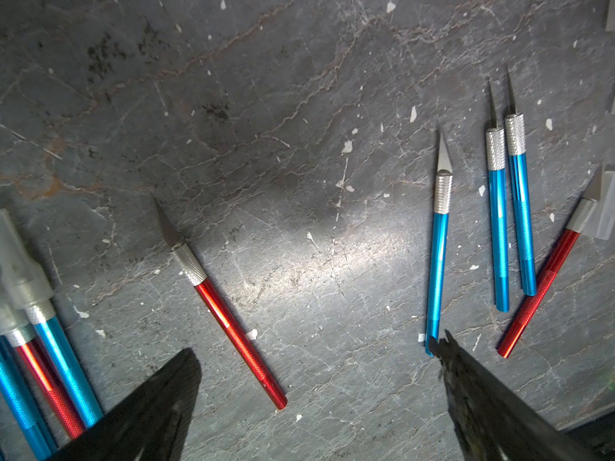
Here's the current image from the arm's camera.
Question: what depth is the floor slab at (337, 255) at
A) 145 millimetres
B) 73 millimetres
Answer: A) 145 millimetres

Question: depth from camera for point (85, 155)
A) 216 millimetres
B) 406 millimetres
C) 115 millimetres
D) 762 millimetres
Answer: C) 115 millimetres

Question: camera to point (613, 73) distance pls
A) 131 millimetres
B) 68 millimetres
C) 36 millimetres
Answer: A) 131 millimetres

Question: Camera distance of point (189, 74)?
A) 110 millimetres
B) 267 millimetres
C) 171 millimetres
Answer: A) 110 millimetres

